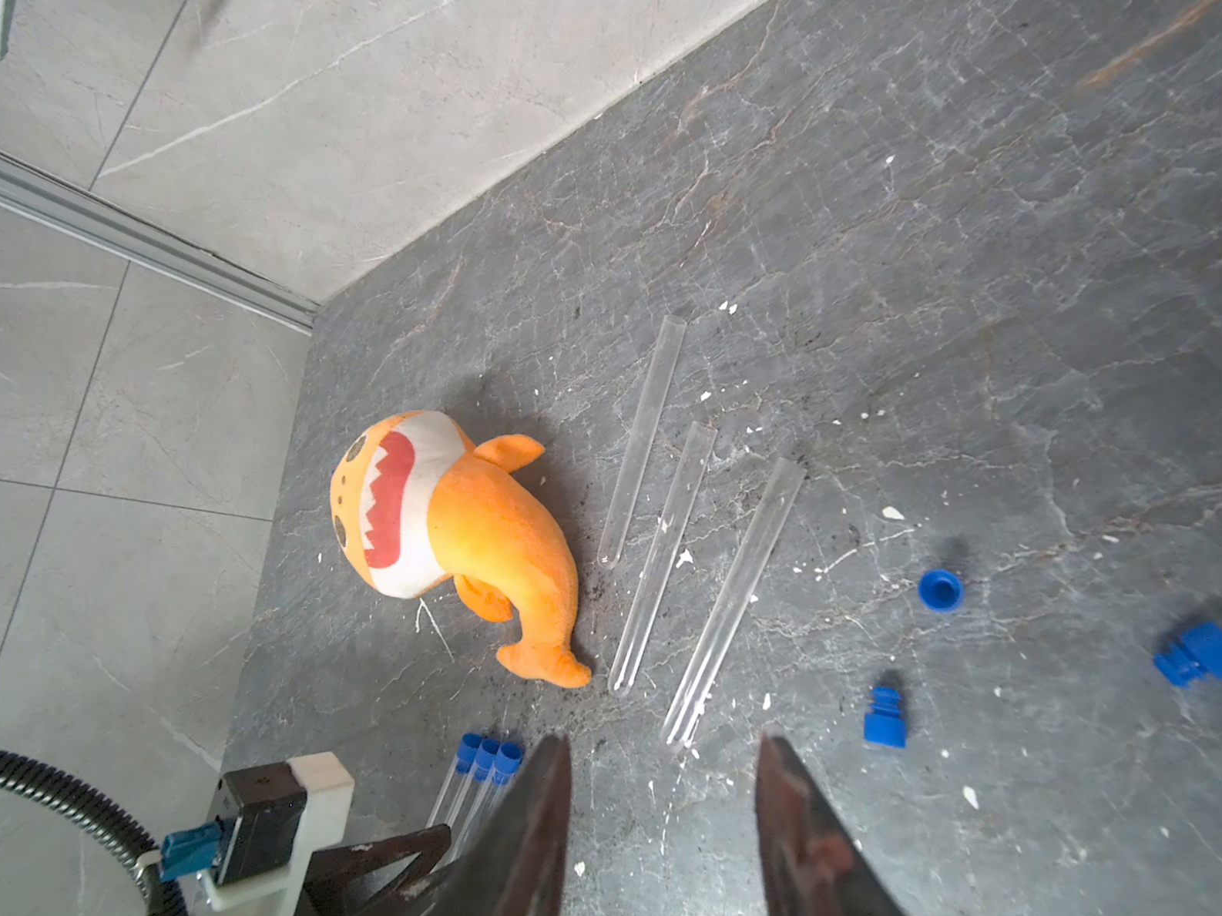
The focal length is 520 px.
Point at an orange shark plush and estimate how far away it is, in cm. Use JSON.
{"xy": [435, 515], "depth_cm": 31.3}
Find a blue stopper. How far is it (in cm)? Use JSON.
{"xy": [882, 720], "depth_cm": 20.8}
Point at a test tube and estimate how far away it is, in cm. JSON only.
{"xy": [471, 739], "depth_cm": 34.4}
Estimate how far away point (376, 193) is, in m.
0.556
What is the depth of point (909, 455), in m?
0.235
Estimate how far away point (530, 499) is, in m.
0.326
